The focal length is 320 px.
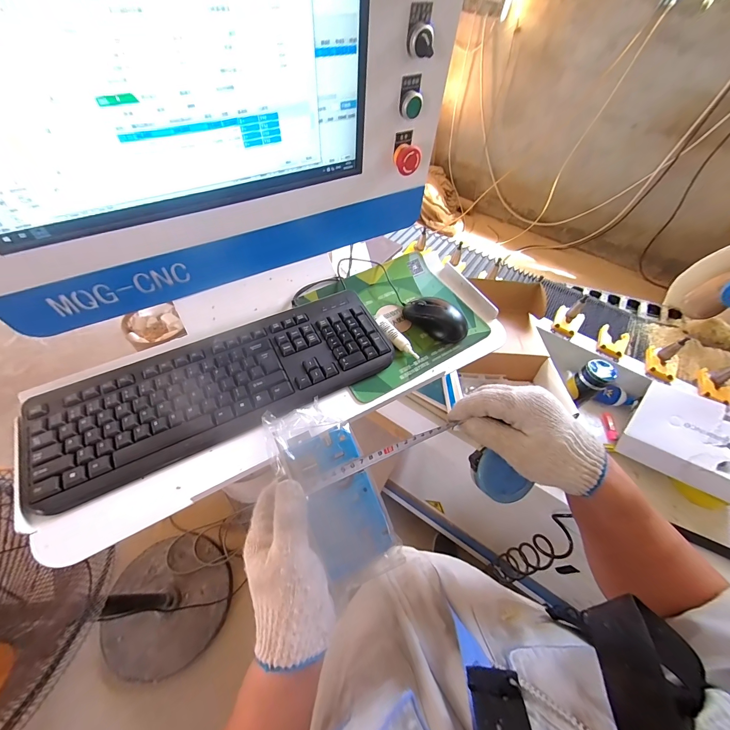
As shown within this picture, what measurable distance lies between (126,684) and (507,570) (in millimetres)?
1360

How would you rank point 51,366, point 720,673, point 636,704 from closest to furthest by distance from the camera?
point 636,704, point 720,673, point 51,366

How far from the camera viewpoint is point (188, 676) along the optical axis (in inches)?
44.85

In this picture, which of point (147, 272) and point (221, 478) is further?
point (147, 272)

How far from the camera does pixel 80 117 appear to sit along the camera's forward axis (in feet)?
0.948

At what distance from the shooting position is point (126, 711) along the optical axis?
1.066 meters

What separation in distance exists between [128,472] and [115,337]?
2.166m

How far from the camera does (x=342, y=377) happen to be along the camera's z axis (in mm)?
432

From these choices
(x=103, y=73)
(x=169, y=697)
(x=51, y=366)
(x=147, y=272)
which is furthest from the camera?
(x=51, y=366)

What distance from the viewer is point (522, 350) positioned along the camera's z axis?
83.7 centimetres

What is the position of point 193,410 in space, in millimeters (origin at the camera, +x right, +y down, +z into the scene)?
(-211, 56, 389)

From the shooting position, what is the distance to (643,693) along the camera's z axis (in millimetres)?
181

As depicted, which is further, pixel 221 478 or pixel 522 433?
pixel 221 478

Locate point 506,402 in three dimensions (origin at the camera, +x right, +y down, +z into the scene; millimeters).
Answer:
(137, 37, 307)

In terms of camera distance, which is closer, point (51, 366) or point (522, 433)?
point (522, 433)

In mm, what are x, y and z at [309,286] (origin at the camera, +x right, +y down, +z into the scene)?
(-91, -129, 520)

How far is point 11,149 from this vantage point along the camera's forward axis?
0.928 feet

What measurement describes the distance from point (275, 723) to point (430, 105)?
2.295ft

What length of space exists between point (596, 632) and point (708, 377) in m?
1.040

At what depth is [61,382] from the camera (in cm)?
40.5

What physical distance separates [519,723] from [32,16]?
1.915 ft

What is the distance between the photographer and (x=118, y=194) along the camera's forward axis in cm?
34.3

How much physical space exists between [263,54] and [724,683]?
2.156 feet
